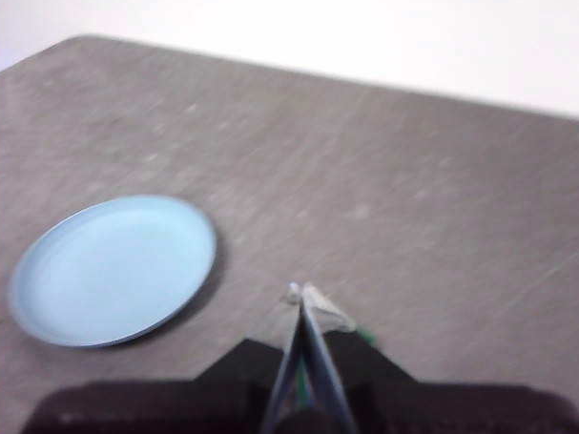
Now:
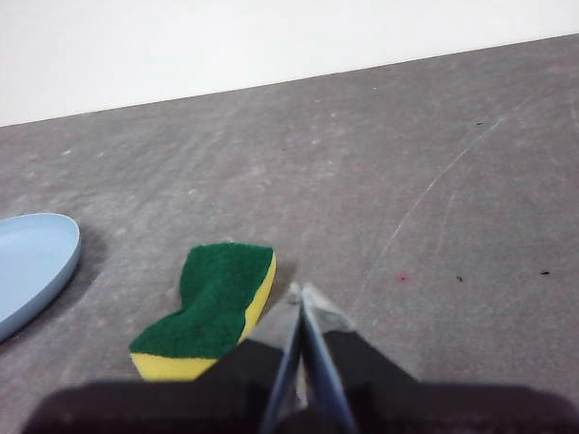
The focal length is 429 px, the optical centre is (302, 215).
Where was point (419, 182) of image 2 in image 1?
[507, 291]
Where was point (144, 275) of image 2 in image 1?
[259, 300]
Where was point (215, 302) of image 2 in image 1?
hidden
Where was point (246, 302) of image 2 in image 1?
hidden
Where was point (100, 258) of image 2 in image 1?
[222, 266]
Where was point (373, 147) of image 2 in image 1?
[474, 225]
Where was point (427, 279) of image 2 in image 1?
hidden
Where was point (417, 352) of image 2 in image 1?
out of view
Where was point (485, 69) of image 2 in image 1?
out of view
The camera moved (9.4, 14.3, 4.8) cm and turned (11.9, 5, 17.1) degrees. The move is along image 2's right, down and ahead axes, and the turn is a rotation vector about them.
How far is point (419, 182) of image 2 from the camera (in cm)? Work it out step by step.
Same point in image 1: (507, 291)
Lens distortion: small
With the camera's turn undone = (507, 291) rotated by (-11.9, -5, -17.1) degrees = (497, 321)
Disparity in y = 321 - 182 = 139 px
Pixels from centre = 321 - 215 = 106 px
Depth = (focal length * move down - pixels from centre * move ahead) / disparity = (429 * 14.3 - 106 * 4.8) / 139 = (6134.7 - 508.8) / 139 = 5625.9 / 139 = 40.5 cm
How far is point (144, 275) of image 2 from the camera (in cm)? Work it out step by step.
Same point in image 1: (259, 300)
Lens distortion: small
With the camera's turn undone = (259, 300) rotated by (-11.9, -5, -17.1) degrees = (260, 414)
Disparity in y = 414 - 275 = 139 px
Pixels from centre = 414 - 215 = 199 px
Depth = (focal length * move down - pixels from centre * move ahead) / disparity = (429 * 14.3 - 199 * 4.8) / 139 = (6134.7 - 955.2) / 139 = 5179.5 / 139 = 37.3 cm
